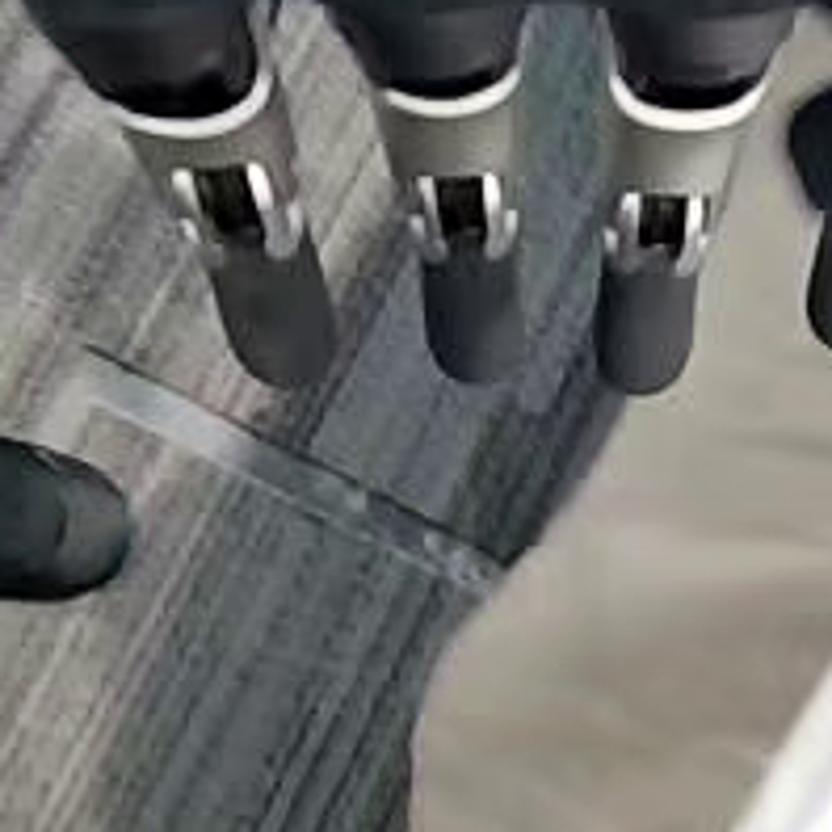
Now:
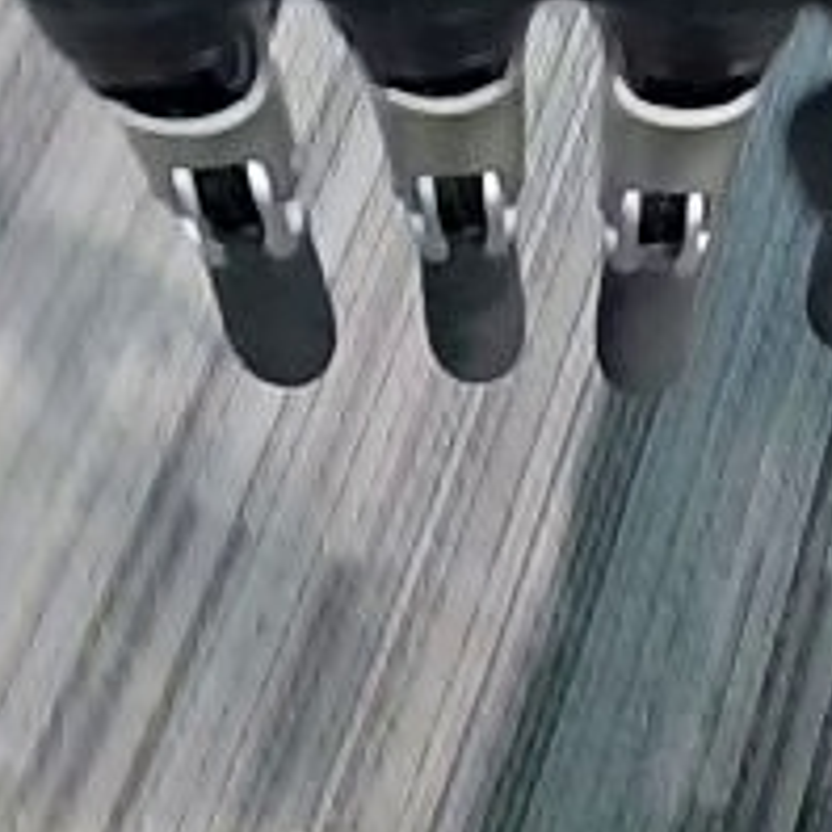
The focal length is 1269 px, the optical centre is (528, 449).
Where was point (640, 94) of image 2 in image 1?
on the gripper
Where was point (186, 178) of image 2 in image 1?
on the gripper
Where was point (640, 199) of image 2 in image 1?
on the gripper
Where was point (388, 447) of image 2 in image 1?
hidden
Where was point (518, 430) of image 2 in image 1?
hidden
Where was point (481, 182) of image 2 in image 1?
on the gripper
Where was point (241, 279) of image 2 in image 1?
on the gripper
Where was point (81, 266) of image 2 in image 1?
out of view
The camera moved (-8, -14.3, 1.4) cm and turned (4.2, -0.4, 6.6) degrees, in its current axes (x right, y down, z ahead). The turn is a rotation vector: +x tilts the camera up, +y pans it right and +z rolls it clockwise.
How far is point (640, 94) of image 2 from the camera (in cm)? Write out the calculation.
In image 1: it moves with the camera, so can't triangulate
Depth ~ 13.6 cm
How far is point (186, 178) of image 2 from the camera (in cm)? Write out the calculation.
In image 1: it moves with the camera, so can't triangulate
Depth ~ 13.9 cm
